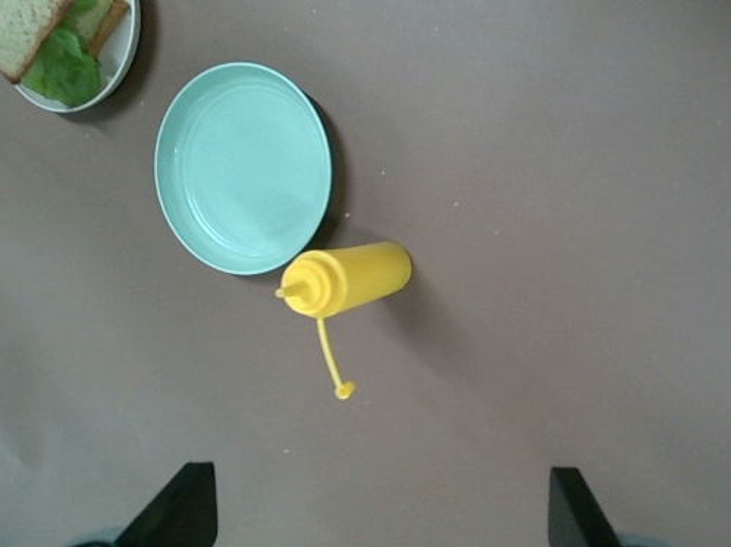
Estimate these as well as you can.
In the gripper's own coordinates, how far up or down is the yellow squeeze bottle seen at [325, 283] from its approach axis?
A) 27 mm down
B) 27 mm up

B

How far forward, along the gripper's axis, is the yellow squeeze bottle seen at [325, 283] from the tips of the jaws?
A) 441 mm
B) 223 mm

B

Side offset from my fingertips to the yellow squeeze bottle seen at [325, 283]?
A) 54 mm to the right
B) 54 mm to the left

B

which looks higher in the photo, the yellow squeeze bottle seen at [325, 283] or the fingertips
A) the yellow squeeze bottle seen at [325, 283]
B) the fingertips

A

